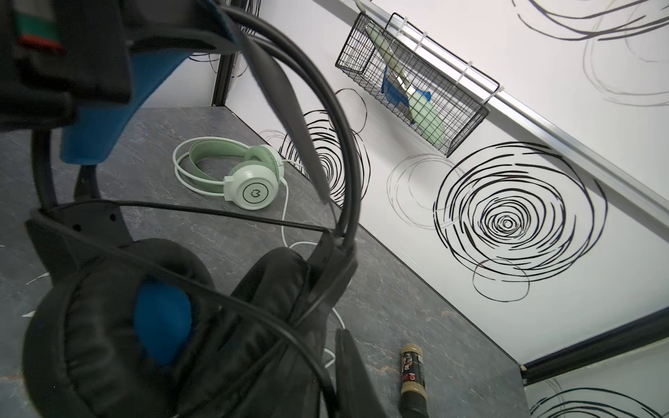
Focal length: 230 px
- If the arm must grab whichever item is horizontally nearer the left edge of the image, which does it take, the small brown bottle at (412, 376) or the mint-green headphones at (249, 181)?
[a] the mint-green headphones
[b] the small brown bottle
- [a]
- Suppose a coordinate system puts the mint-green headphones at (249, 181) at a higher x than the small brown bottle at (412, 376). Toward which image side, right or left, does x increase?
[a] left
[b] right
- [a]
